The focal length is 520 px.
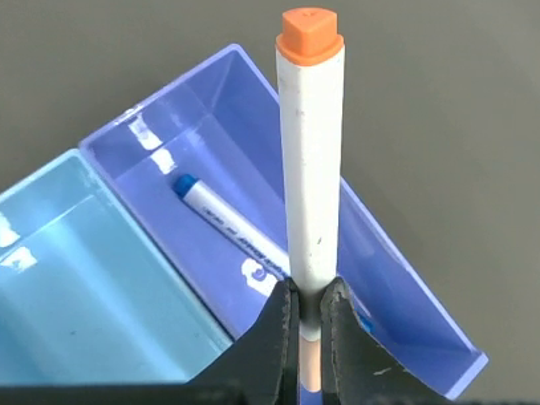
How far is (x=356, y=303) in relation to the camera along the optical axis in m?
0.275

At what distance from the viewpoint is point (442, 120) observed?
306 millimetres

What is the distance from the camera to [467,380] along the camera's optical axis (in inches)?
8.01

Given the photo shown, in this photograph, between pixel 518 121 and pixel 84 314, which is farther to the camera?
pixel 518 121

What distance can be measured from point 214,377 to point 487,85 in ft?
0.970

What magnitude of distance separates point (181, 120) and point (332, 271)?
14.3 cm

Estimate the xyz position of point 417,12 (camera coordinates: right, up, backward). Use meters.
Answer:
(0.090, 0.116, -0.315)

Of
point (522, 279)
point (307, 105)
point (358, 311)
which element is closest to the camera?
point (307, 105)

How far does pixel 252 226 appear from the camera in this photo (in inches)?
10.24

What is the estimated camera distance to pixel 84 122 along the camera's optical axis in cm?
26.4

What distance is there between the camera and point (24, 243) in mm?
246

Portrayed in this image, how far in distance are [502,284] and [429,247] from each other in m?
0.053

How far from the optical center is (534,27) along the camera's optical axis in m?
0.332

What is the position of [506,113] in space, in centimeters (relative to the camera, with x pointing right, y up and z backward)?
(14.8, 5.6, -31.6)

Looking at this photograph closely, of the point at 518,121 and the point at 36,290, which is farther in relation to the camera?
the point at 518,121

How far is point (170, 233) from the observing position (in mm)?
259

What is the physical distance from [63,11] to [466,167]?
0.775 feet

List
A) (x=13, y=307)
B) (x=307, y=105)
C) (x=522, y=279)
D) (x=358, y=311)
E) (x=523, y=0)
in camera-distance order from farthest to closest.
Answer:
(x=523, y=0) > (x=522, y=279) > (x=358, y=311) > (x=13, y=307) > (x=307, y=105)

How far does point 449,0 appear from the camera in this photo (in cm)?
32.1

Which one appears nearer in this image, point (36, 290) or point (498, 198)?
point (36, 290)

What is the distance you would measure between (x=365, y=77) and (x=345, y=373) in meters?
0.246

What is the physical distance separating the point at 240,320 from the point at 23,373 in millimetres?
99

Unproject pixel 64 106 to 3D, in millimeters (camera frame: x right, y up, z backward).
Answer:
(-101, 47, -264)
